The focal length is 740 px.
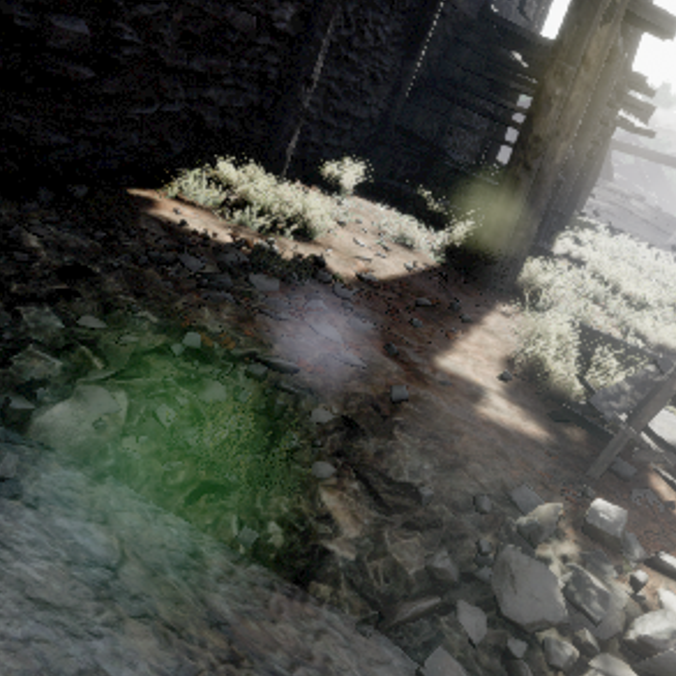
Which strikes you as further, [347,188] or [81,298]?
[347,188]

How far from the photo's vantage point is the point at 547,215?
7.32m

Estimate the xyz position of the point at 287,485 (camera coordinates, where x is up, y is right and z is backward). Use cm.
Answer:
(-50, -16, -264)

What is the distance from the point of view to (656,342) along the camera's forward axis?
6094 mm

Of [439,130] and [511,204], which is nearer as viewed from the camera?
[511,204]

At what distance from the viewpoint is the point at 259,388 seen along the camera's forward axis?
119 inches

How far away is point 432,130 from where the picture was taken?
10.2 metres

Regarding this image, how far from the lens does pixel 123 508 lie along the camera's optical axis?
2.36m

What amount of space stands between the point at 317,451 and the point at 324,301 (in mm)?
1363

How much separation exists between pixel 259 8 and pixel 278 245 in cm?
170

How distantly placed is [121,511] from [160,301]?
1.20 m

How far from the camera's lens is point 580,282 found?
6.90 metres

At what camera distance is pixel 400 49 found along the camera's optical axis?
780cm

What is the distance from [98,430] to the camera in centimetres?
260

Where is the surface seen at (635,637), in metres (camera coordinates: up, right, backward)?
(-0.94, 0.95, -2.35)

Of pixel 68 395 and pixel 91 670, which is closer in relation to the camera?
pixel 91 670

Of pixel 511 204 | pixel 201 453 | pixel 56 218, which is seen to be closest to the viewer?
pixel 201 453

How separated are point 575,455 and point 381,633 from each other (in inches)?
58.5

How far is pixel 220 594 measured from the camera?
7.15ft

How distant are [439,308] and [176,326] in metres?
1.84

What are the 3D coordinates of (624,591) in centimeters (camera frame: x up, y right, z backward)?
(-86, 99, -254)

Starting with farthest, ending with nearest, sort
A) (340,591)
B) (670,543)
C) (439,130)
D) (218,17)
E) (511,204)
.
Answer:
(439,130) → (511,204) → (218,17) → (670,543) → (340,591)

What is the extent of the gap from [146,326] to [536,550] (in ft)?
5.79
